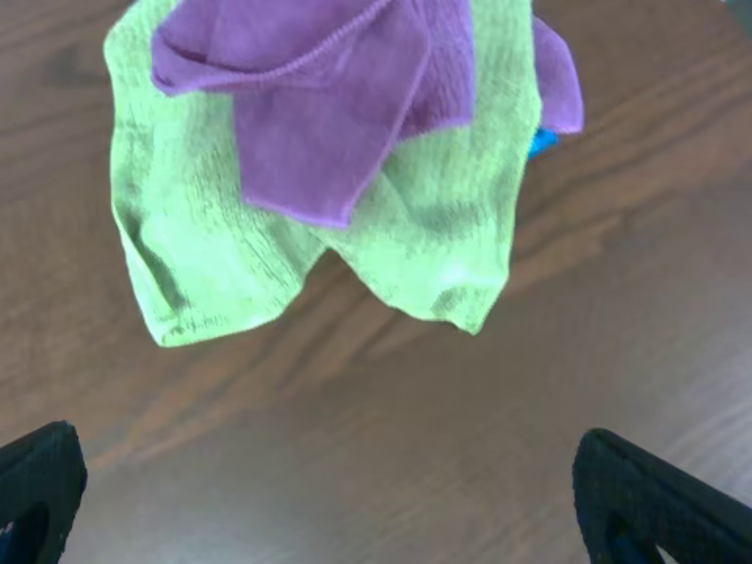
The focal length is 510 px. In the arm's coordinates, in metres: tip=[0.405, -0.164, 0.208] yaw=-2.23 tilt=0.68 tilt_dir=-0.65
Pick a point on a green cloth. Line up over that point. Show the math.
Green cloth: at (221, 257)
Going straight down, the gripper lands at: (327, 429)
Error right in the picture ≈ -0.060 m
Error up in the picture ≈ 0.095 m
Picture right, in the arm's axes = (cos(yaw), sin(yaw)) = (cos(-2.23), sin(-2.23)) = (-0.612, -0.790)
Picture up, in the arm's axes = (-sin(yaw), cos(yaw)) = (0.790, -0.612)
Move = error right · picture right + error up · picture up = -0.060 · (-0.612, -0.790) + 0.095 · (0.790, -0.612) = (0.112, -0.011) m
Goal = tip + move = (0.405, -0.164) + (0.112, -0.011) = (0.517, -0.175) m
Distance to move = √(0.112² + (-0.011)²) = 0.113 m
Lined up before moving (within 0.02 m)? 0.113 ≥ 0.02, so no
